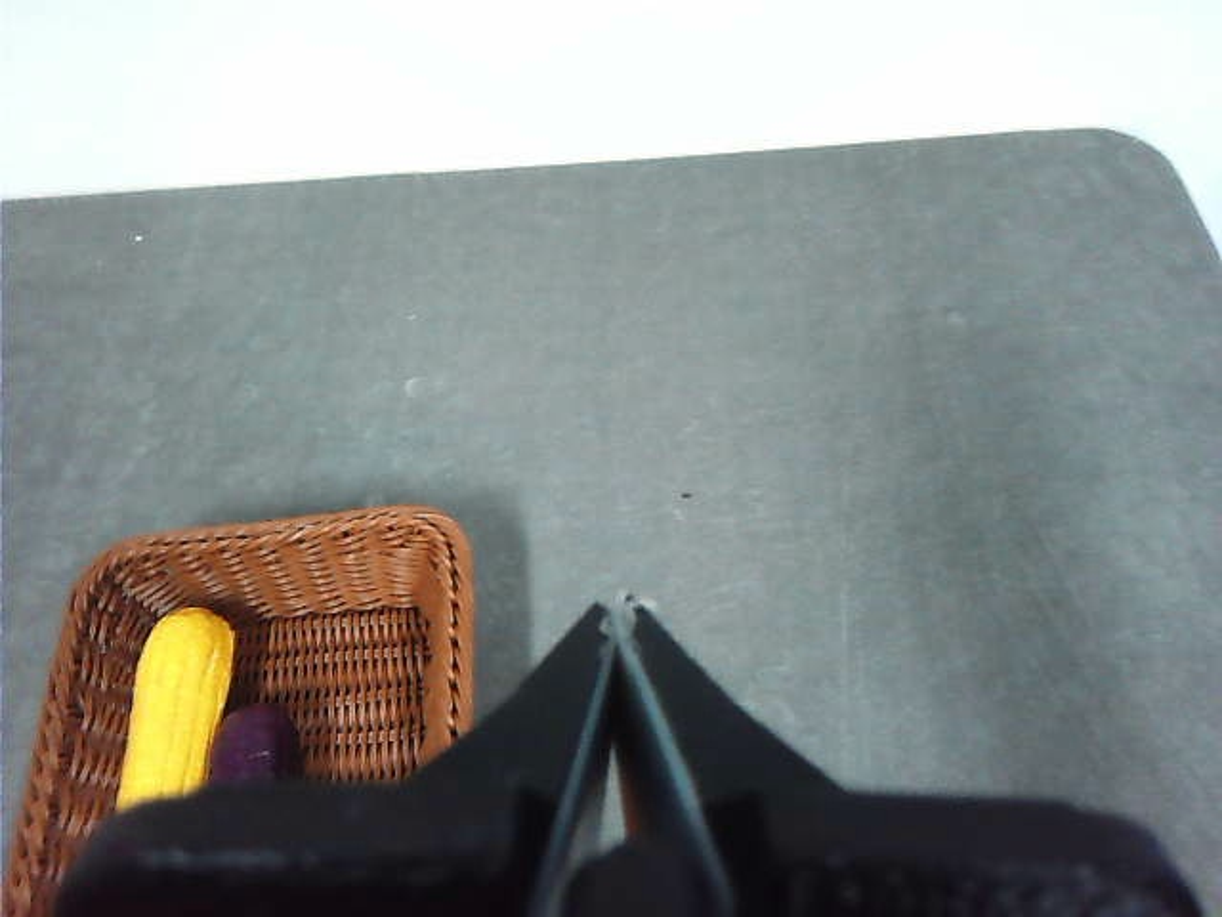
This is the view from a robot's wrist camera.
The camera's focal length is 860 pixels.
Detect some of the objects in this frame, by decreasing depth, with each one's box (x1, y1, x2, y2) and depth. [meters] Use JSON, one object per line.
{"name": "brown wicker basket", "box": [4, 506, 474, 917], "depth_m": 0.467}
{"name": "yellow corn cob", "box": [116, 608, 235, 810], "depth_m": 0.409}
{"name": "purple eggplant", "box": [210, 703, 302, 783], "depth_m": 0.390}

